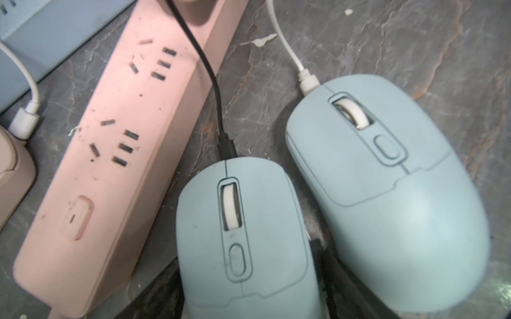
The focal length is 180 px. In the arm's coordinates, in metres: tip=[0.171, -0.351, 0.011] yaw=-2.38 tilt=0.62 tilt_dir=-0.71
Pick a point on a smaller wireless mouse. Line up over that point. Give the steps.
Smaller wireless mouse: pixel (240, 232)
Spot straight below the gripper: (254, 261)
Gap right in the image ≈ -0.003 m
Gap up in the image ≈ 0.020 m
Image right, in the arm's axes = (cos(yaw), sin(yaw)) = (cos(-2.38), sin(-2.38)) = (-0.724, -0.690)
Image up, in the arm's axes = (-sin(yaw), cos(yaw)) = (0.690, -0.724)
Move = gap right · image right + gap up · image up = -0.003 · (-0.724, -0.690) + 0.020 · (0.690, -0.724) = (0.016, -0.012) m
New position = tip + move = (0.171, -0.351) + (0.016, -0.012) = (0.187, -0.363) m
Length of the move = √(0.016² + (-0.012)²) = 0.02000 m
Lined up before moving (within 0.02 m)? 0.02000 ≥ 0.02, so no
